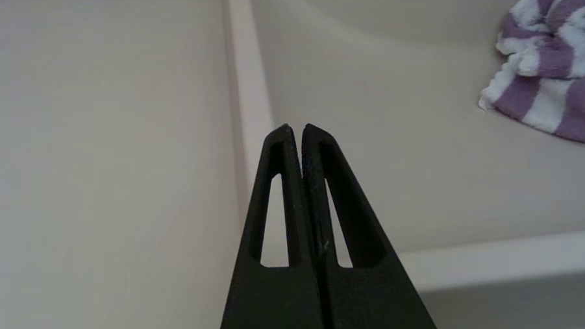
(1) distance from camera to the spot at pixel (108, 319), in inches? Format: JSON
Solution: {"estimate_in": 8.0}
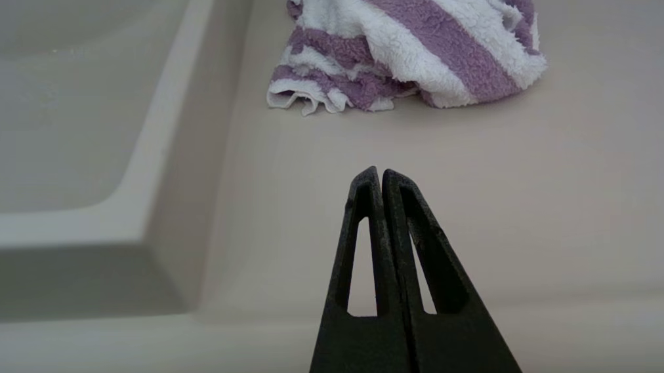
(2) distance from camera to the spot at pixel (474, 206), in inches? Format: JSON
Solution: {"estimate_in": 9.1}
